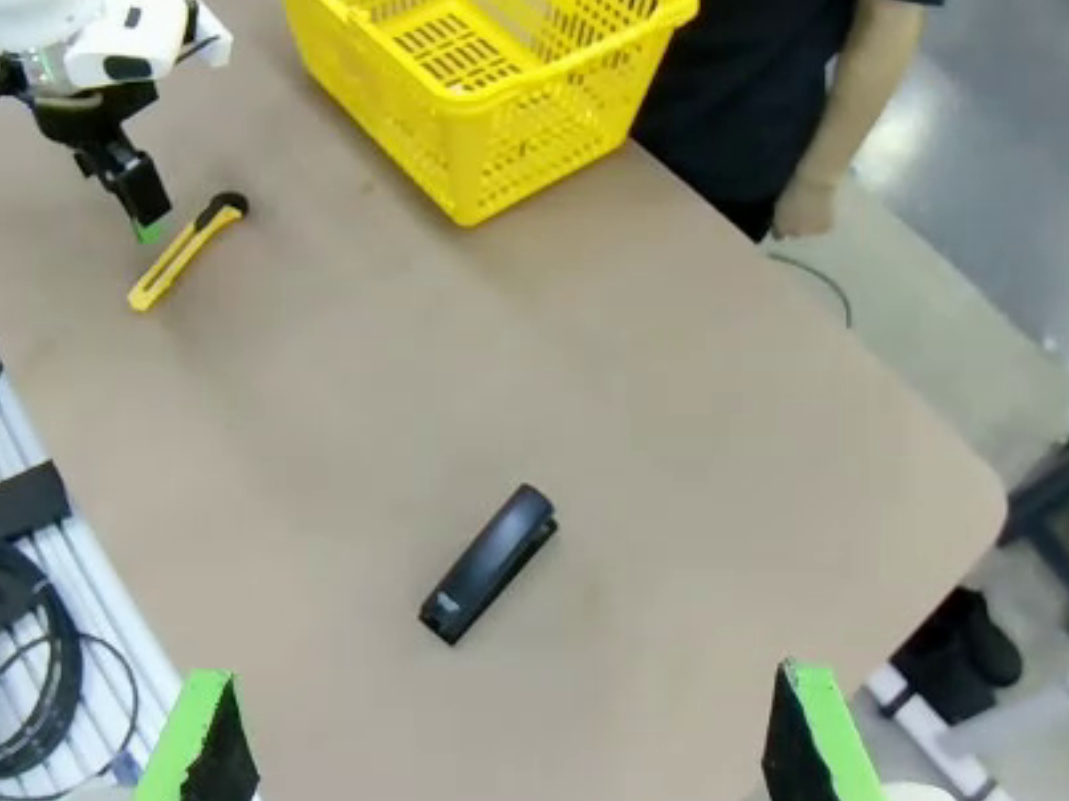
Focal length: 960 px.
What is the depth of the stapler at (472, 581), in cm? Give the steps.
Real size ≈ 11.5 cm
Edge pixels: (432, 629), (545, 499)
Apparent size = √((545 − 432)² + (629 − 499)²) = 172 px
Distance from the camera = focal length × real size / apparent size = 960 × 11.5 / 172 = 64.2 cm
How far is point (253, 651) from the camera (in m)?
0.642
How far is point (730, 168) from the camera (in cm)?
103.4
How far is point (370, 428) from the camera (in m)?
0.733
